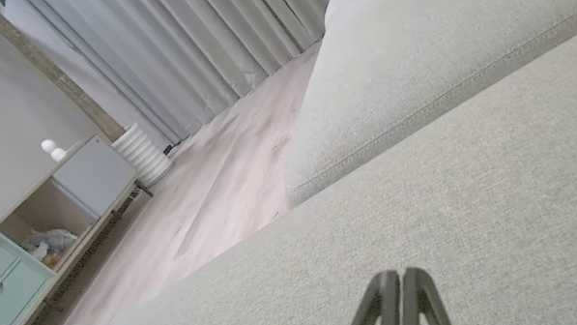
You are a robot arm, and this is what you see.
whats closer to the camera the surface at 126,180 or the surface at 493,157 The surface at 493,157.
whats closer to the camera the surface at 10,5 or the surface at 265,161 The surface at 265,161.
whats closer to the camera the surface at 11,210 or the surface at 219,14 The surface at 11,210.
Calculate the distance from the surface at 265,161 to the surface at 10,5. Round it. 262 cm.
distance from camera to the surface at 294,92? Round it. 292 cm.
